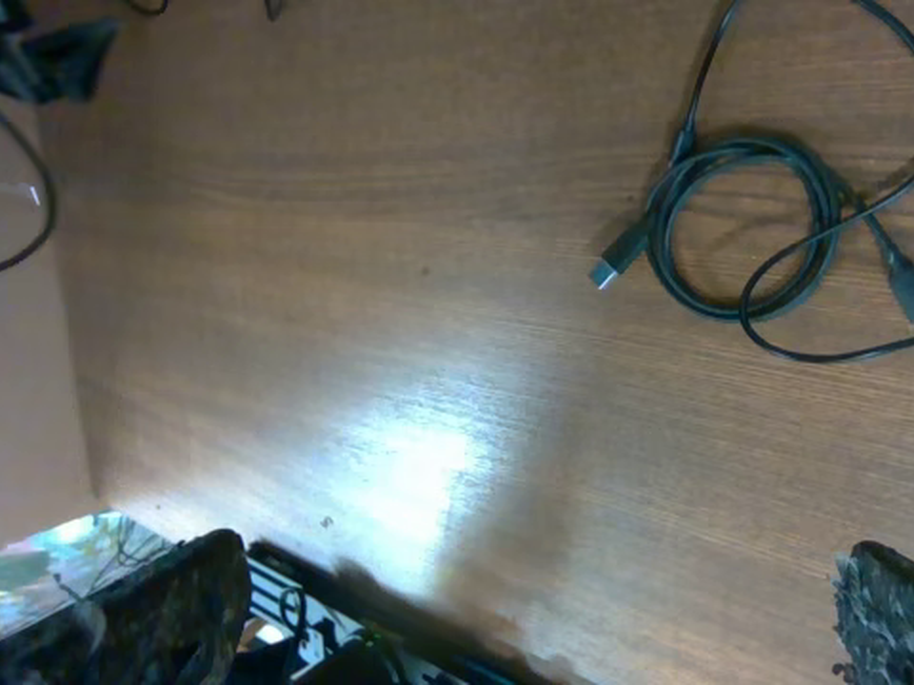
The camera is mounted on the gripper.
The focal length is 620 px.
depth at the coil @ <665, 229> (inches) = 12.5
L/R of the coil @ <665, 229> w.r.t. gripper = right
